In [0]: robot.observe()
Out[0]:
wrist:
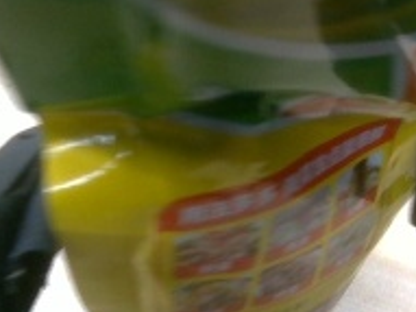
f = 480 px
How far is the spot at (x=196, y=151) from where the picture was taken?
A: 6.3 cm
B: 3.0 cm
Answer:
A
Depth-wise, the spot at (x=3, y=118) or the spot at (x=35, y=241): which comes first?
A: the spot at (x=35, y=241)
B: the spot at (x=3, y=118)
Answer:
A
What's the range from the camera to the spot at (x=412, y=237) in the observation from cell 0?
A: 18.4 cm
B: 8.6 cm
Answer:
A
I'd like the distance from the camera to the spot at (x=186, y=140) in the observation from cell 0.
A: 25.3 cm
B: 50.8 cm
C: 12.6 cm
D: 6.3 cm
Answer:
D
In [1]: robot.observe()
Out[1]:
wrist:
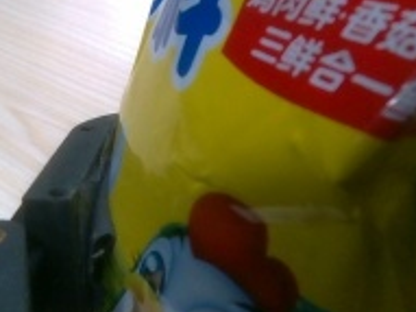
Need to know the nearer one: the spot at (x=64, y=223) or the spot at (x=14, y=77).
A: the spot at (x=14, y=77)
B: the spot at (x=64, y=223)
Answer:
B
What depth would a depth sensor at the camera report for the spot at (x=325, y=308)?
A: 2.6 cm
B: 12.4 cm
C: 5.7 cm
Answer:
C
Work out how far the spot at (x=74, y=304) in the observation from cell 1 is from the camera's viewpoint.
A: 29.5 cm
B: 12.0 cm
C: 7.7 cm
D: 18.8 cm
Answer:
C
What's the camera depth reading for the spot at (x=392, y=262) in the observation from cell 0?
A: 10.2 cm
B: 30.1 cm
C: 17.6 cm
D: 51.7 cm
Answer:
C
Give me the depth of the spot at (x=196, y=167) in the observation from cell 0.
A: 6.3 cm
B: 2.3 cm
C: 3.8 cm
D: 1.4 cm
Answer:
A
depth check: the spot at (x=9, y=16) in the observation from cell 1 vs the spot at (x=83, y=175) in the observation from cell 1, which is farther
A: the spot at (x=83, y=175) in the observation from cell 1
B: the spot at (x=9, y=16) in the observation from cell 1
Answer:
B
